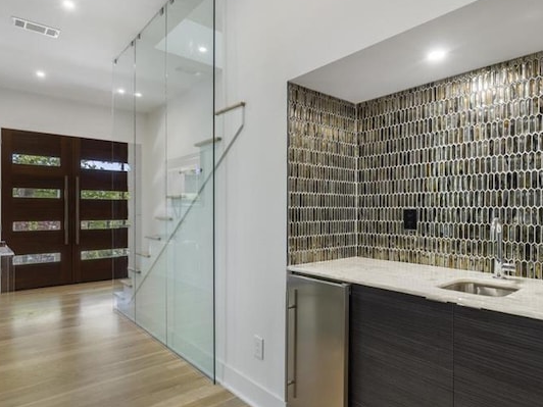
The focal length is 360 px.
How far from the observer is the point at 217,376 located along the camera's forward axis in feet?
8.89

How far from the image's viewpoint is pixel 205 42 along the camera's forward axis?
2868mm

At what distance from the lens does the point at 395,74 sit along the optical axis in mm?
2081

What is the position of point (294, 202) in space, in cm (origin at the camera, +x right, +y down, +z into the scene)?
(14, -1, 218)

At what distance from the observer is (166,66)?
11.1 ft

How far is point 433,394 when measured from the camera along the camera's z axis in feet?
4.95

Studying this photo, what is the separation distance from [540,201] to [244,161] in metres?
1.71

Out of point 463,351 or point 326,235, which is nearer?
point 463,351

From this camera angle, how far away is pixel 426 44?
1701 mm

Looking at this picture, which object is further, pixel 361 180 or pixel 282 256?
pixel 361 180

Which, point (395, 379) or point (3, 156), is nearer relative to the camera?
point (395, 379)

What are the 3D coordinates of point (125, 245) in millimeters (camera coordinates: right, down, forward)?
(-1780, 506, 4324)

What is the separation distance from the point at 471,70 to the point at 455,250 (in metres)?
1.03

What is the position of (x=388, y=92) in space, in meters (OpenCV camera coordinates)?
(0.78, -0.74, 2.38)

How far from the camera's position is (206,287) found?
9.41ft

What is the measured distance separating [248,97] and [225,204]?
31.9 inches

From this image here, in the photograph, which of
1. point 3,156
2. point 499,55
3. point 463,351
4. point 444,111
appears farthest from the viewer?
point 3,156

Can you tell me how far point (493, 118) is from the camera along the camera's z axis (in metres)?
1.95

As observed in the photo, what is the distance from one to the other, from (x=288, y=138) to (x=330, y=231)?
70 cm

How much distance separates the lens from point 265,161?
2323mm

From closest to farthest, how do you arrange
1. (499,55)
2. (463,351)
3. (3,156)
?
1. (463,351)
2. (499,55)
3. (3,156)

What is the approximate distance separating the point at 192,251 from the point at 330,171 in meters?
1.38

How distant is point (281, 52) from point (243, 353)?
2025mm
